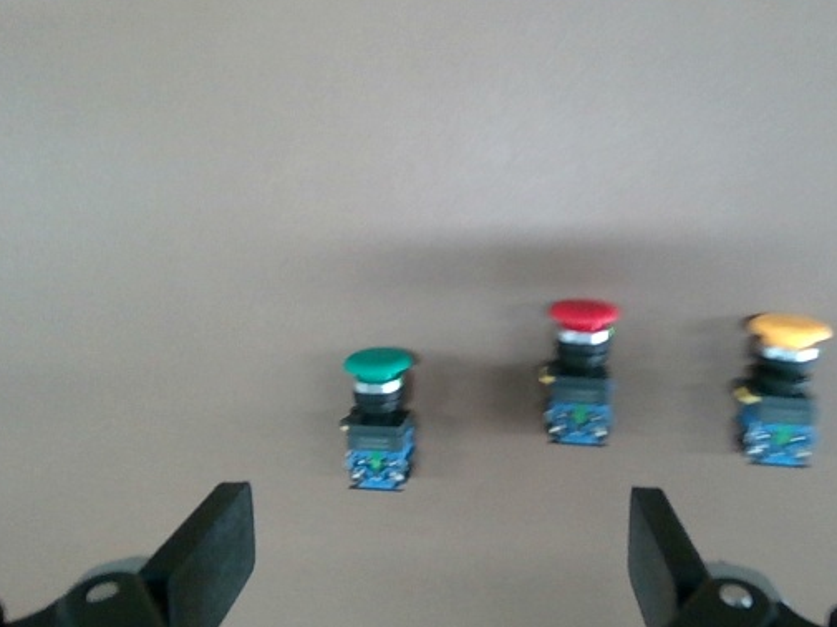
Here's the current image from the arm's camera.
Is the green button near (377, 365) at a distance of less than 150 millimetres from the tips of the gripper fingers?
nope

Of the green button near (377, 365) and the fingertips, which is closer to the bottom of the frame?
the fingertips

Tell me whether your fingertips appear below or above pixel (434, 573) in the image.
above

